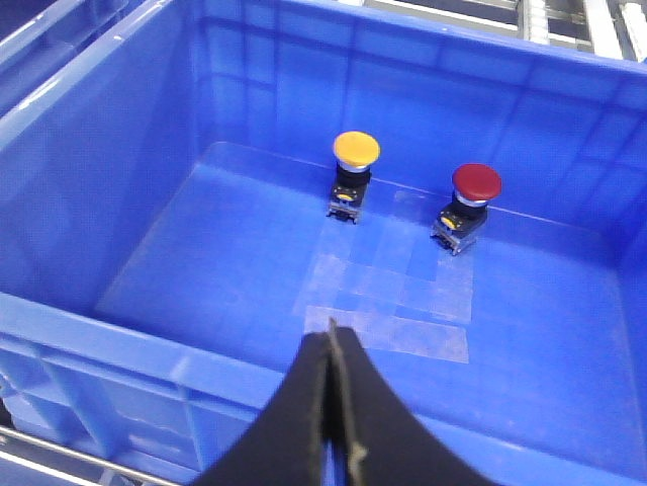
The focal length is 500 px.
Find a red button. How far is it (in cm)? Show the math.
Pixel: (477, 181)
Endpoints: (453, 181), (500, 181)
Size in pixels = 500 - 453 = 47 px
Actual size ~ 3.7 cm
Depth = focal length * actual size / size in pixels = 500 * 3.7 / 47 = 39.4 cm
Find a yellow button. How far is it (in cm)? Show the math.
Pixel: (356, 149)
Endpoints: (334, 149), (379, 149)
Size in pixels = 379 - 334 = 45 px
Actual size ~ 3.8 cm
Depth = focal length * actual size / size in pixels = 500 * 3.8 / 45 = 42.2 cm
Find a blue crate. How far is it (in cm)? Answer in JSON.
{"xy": [174, 255], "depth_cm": 41.5}
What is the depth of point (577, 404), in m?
0.361
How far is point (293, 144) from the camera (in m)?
0.490
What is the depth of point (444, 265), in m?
0.437
